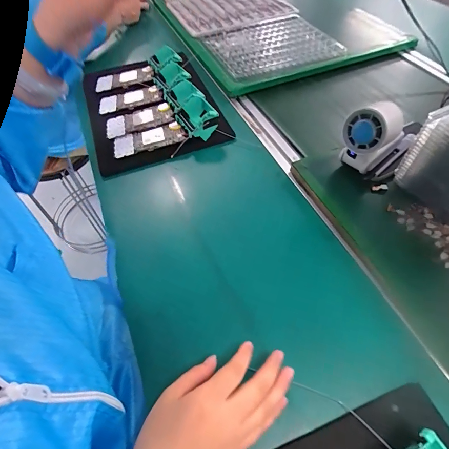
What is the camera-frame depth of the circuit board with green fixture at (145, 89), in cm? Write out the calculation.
Edge pixels: (98, 94), (190, 74)
Actual span across the view ≈ 19.3 cm
Span in the image = √((190 − 98)² + (94 − 74)²) = 94 px
Focal length ≈ 290 px
Depth = focal length × actual span ÷ span in the image = 290 × 19.3 ÷ 94 = 59.5 cm
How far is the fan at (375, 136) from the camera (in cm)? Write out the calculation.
Edge pixels: (395, 104), (354, 169)
Actual span across the view ≈ 11.3 cm
Span in the image = √((395 − 354)² + (169 − 104)²) = 77 px
Depth = focal length × actual span ÷ span in the image = 290 × 11.3 ÷ 77 = 42.6 cm
